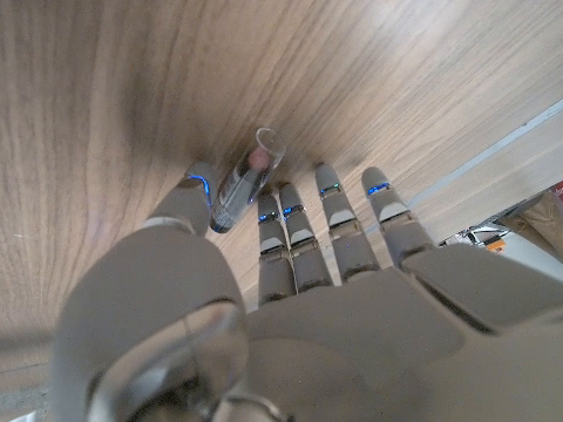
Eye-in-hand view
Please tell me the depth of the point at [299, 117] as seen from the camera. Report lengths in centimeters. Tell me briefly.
I'd say 14.5 centimetres.

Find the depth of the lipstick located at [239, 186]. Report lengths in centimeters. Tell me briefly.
Approximately 15.1 centimetres.

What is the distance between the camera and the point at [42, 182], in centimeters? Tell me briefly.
It's 11.8 centimetres away.

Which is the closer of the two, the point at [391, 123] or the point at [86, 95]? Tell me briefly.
The point at [86, 95], I think.

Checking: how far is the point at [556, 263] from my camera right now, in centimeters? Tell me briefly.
Maybe 160.9 centimetres.

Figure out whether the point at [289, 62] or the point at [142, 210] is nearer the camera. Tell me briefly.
It's the point at [289, 62].

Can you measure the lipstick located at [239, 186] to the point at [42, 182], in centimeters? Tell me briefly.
Estimated: 10.1 centimetres.

